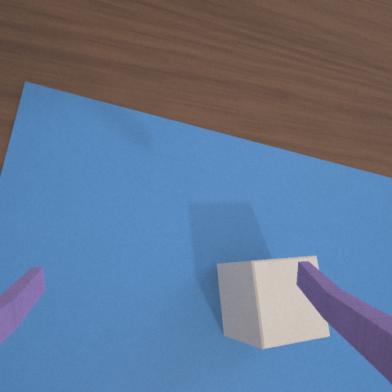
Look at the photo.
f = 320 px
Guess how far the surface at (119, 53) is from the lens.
23.5 centimetres
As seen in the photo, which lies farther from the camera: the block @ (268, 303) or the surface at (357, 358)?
the surface at (357, 358)
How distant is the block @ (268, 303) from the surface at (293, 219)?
9.5 centimetres
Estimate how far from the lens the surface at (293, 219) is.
25.8 centimetres
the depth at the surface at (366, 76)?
33.6 centimetres
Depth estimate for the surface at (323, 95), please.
30.6 centimetres
